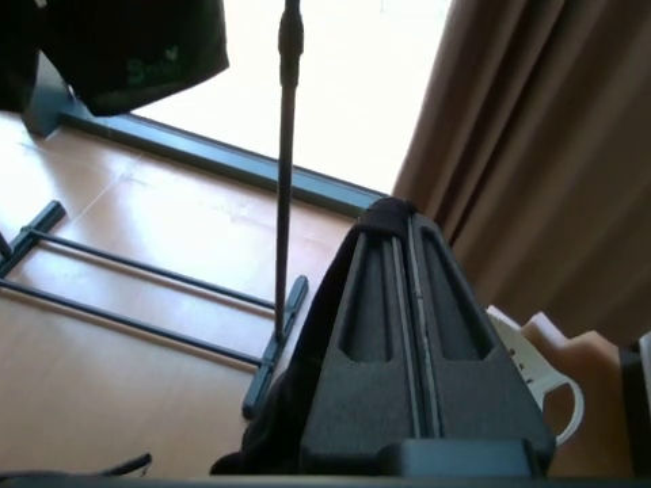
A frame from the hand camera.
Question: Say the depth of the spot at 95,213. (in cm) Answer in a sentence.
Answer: The depth of the spot at 95,213 is 141.0 cm.

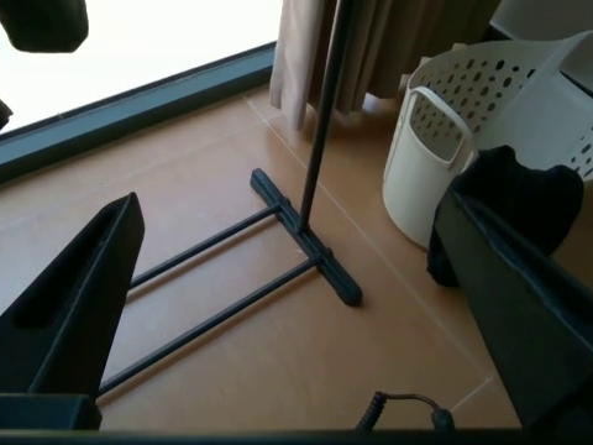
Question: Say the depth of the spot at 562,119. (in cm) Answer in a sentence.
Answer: The depth of the spot at 562,119 is 91.1 cm.

